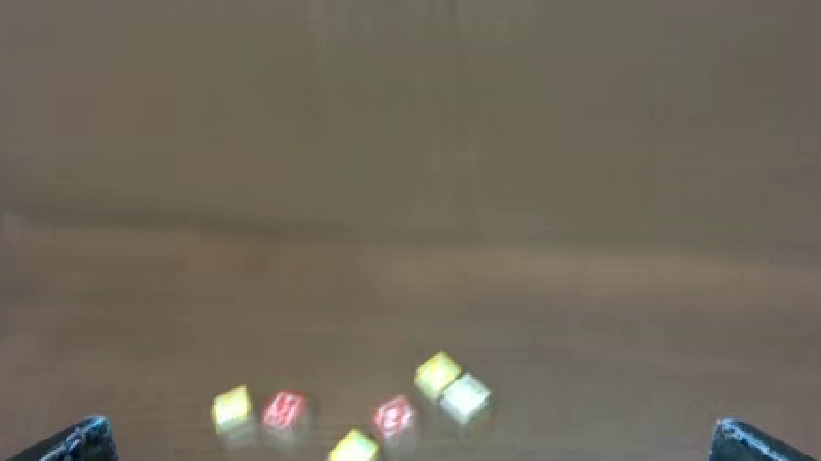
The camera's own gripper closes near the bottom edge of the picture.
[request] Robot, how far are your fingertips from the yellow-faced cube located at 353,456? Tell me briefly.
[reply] Close to 41.9 centimeters.
